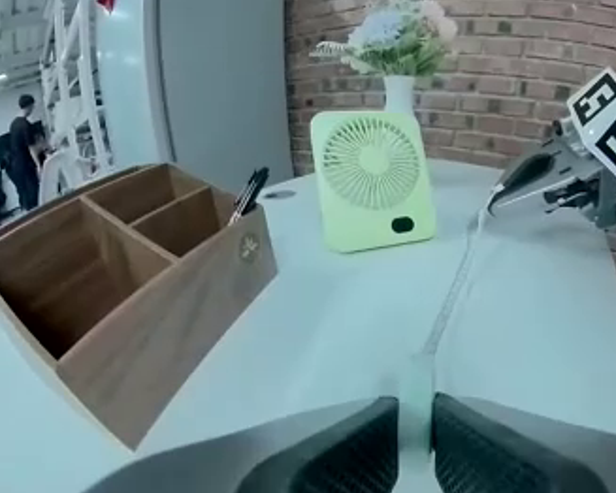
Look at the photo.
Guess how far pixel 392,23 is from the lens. 373 millimeters.
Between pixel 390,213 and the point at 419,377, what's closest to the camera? The point at 419,377.
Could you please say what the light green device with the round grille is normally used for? Blowing air to cool people
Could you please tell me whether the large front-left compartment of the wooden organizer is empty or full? The large compartment of the wooden organizer looks empty.
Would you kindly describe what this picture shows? A robot gripper holds the end of a pale cord or strip over a white table with a wooden organizer, a light green fan and a vase of flowers, while another gripper is visible at the right.
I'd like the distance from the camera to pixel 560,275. 213 millimeters.
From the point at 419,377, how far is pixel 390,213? 228 millimeters.
